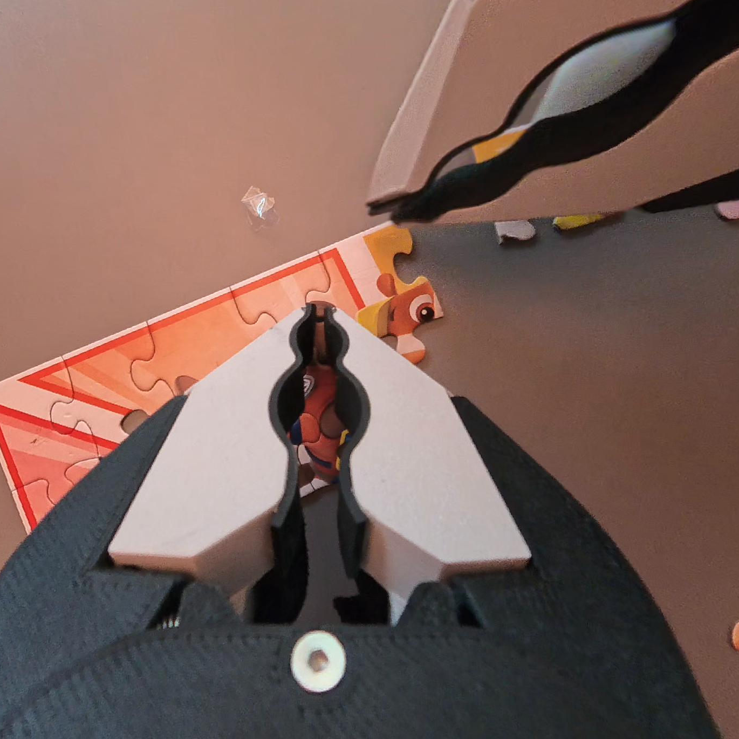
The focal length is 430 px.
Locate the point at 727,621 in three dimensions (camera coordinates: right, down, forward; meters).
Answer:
(0.120, 0.086, 0.167)

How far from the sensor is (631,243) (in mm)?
166

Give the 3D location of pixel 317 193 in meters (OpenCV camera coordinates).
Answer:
(-0.020, -0.064, 0.154)

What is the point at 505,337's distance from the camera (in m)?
0.161

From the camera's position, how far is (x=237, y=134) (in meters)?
0.151

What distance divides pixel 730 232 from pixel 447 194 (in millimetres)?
117

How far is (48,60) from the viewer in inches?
5.64

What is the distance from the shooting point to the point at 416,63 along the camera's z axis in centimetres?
15.8

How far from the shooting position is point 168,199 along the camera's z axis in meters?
0.148

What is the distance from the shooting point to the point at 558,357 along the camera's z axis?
0.163 metres

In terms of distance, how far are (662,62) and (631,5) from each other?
22 millimetres

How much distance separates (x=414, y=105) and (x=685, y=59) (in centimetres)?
4.9

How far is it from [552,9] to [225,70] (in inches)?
4.80

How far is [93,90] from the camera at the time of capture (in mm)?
145

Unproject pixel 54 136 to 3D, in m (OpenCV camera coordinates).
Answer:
(-0.116, -0.085, 0.143)

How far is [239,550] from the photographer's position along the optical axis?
6.5 centimetres

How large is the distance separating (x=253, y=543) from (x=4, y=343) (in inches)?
5.51
